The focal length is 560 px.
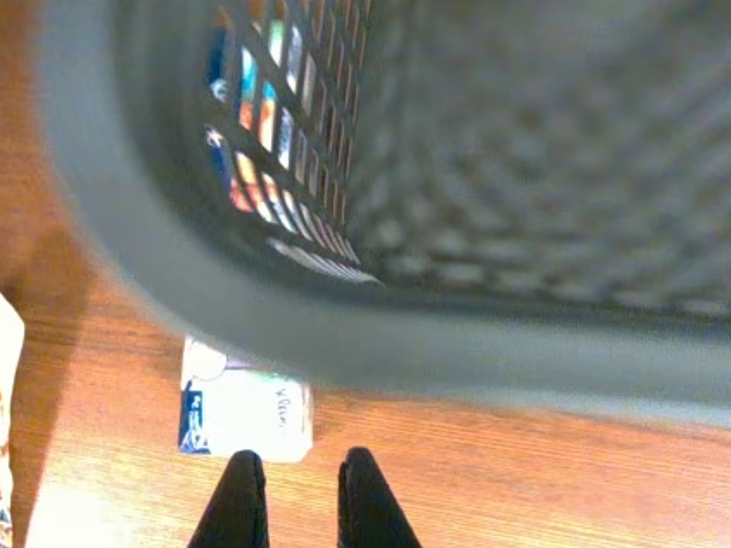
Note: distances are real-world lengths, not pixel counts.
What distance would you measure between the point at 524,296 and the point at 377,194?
0.361 ft

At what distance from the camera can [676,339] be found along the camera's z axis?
0.09 meters

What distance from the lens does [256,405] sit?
31.5 centimetres

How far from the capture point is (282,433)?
315mm

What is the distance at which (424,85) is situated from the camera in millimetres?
369

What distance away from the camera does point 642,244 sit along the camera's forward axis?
1.137ft

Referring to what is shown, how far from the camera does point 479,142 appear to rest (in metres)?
0.36

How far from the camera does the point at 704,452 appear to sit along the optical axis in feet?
1.16

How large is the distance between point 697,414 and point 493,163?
0.28 meters

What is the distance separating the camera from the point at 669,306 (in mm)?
340

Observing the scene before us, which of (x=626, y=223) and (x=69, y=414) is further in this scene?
(x=69, y=414)

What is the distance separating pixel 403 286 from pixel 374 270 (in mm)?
21

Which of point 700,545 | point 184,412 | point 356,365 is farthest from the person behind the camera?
point 700,545

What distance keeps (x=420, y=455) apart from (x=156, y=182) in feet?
0.98

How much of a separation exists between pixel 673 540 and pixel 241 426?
27.0 cm

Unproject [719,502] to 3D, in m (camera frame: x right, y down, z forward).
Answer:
(0.214, 0.138, 0.348)

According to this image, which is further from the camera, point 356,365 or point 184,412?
point 184,412

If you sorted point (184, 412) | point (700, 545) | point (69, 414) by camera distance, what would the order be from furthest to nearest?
point (69, 414) > point (700, 545) > point (184, 412)

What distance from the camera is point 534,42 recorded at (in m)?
0.37

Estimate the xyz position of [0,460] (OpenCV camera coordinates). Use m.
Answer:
(-0.247, 0.127, 0.361)

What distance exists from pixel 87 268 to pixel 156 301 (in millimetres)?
336

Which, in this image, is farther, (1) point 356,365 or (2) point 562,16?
(2) point 562,16

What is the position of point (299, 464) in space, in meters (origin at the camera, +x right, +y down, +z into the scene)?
(-0.044, 0.125, 0.366)
